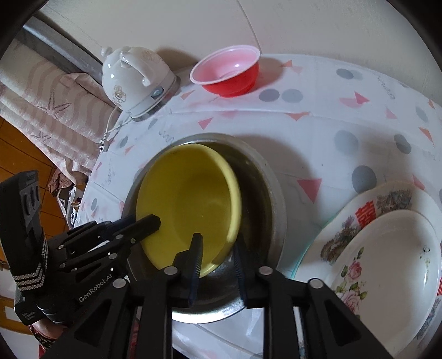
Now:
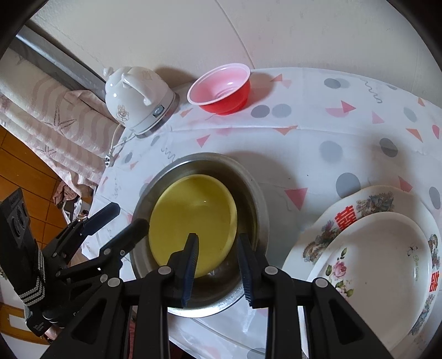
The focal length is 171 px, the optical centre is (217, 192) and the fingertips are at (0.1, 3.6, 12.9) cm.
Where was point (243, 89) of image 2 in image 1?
[251, 71]
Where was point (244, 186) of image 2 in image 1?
[256, 172]
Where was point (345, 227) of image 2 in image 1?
[365, 224]
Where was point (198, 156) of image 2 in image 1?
[202, 136]
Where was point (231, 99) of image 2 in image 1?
[238, 80]
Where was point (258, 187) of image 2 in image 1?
[273, 174]
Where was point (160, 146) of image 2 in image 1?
[158, 129]
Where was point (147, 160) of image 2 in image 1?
[143, 144]
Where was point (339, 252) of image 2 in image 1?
[356, 251]
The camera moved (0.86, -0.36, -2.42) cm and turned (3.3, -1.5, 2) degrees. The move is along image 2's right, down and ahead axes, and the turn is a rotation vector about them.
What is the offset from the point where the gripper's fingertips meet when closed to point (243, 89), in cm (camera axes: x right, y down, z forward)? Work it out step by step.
Match in image 1: (251, 71)
Lens distortion: too large to triangulate
Estimated depth ≈ 21.6 cm
Right of the camera ≈ 3.9 cm
Down from the camera ≈ -15.2 cm
From the fingertips = (right, down, depth) − fingertips = (3.9, -15.2, 21.6) − (0.1, 3.6, 12.9) = (3.8, -18.8, 8.7) cm
Would closing now pinch that exact spot? no
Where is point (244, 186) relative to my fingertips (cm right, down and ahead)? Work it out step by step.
Match in image 1: (256, 172)
Lens distortion: small
Corrected for the turn = (256, 172) rotated by (-3.3, 1.5, -2) degrees = (260, 180)
Shift in x = 260 − 244 = 16 px
Pixels from centre = 260 − 217 = 43 px
Depth = (focal length × move right − pixels from centre × move ahead) ÷ shift = (171 × 0.86 − 43 × (-2.42)) ÷ 16 = (147.06 − (-104.06)) ÷ 16 = 251.12 ÷ 16 = 15.7 cm
Right of the camera = (x − centre x) × depth ÷ focal length = (244 − 217) × 15.7 ÷ 171 = 2.5 cm
Down from the camera = (y − centre y) × depth ÷ focal length = (186 − 192) × 15.7 ÷ 171 = -0.6 cm
From the fingertips = (right, down, depth) − fingertips = (2.5, -0.6, 15.7) − (0.1, 3.6, 12.9) = (2.4, -4.2, 2.8) cm
Would closing now pinch that exact spot? no
